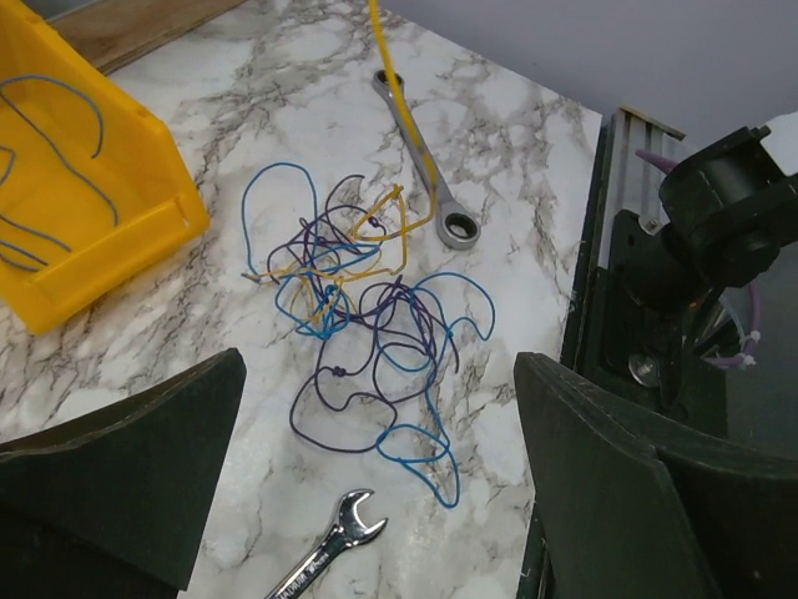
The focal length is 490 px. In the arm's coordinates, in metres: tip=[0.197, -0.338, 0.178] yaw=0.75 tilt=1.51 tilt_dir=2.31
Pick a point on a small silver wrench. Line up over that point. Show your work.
Small silver wrench: at (347, 533)
Going straight down, the gripper lands at: (318, 502)
Gap right in the picture ≈ 0.017 m
Gap up in the picture ≈ -0.016 m
Picture right, in the arm's axes = (cos(yaw), sin(yaw)) = (cos(0.75), sin(0.75)) = (0.732, 0.682)
Picture up, in the arm's axes = (-sin(yaw), cos(yaw)) = (-0.682, 0.732)
Move = gap right × picture right + gap up × picture up = 0.017 × (0.732, 0.682) + (-0.016) × (-0.682, 0.732) = (0.023, 0.000) m
Goal = tip + move = (0.197, -0.338) + (0.023, 0.000) = (0.220, -0.338) m
Distance to move = √(0.023² + 0.000²) = 0.023 m
Lined up to begin with (within 0.02 m)? 0.023 ≥ 0.02, so no
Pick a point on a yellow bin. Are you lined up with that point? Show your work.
Yellow bin: at (101, 200)
Going straight down, the gripper lands at: (318, 502)
Gap right in the picture ≈ -0.170 m
Gap up in the picture ≈ 0.180 m
Picture right, in the arm's axes = (cos(yaw), sin(yaw)) = (cos(0.75), sin(0.75)) = (0.732, 0.682)
Picture up, in the arm's axes = (-sin(yaw), cos(yaw)) = (-0.682, 0.732)
Move = gap right × picture right + gap up × picture up = -0.170 × (0.732, 0.682) + 0.180 × (-0.682, 0.732) = (-0.247, 0.016) m
Goal = tip + move = (0.197, -0.338) + (-0.247, 0.016) = (-0.050, -0.322) m
Distance to move = √((-0.247)² + 0.016²) = 0.248 m
Lined up (within 0.02 m)? 0.248 ≥ 0.02, so no
